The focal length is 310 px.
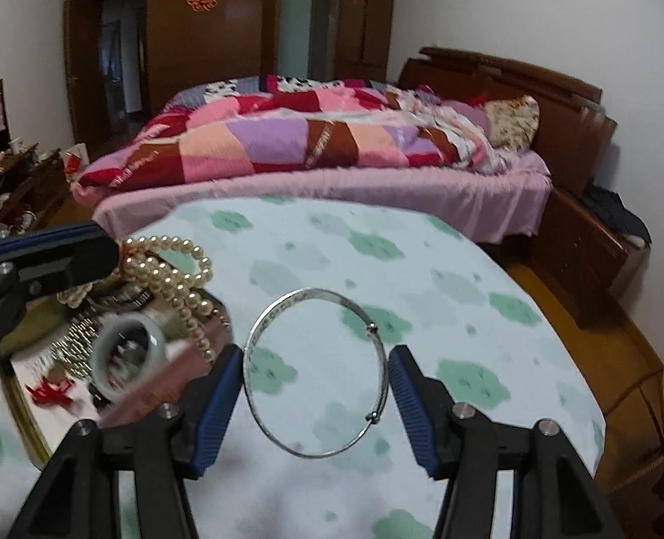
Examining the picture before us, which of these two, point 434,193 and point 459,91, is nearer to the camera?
point 434,193

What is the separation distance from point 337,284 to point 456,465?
0.865 feet

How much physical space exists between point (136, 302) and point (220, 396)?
23.3 cm

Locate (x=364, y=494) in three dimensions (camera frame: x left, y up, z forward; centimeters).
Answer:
(-2.4, -14.8, 16.3)

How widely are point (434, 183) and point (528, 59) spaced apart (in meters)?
1.461

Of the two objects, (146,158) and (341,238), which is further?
(146,158)

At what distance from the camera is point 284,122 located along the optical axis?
913 mm

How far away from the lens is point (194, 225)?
37.6 centimetres

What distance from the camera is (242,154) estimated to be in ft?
2.752

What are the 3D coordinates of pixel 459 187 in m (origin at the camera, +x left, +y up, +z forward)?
(-0.477, 0.303, 1.052)

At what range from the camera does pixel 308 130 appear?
922 millimetres

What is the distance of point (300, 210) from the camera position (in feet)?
1.385

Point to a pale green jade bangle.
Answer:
(129, 352)

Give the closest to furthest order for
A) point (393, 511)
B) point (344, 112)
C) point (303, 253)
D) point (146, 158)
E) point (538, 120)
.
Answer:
point (393, 511), point (303, 253), point (146, 158), point (344, 112), point (538, 120)

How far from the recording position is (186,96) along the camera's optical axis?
1.481 meters

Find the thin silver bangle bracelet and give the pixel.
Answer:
(318, 373)

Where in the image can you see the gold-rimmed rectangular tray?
[23,413]

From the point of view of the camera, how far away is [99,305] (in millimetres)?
247

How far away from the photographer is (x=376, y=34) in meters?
2.679

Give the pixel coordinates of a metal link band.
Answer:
(76, 337)

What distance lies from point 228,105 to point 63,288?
3.828 feet
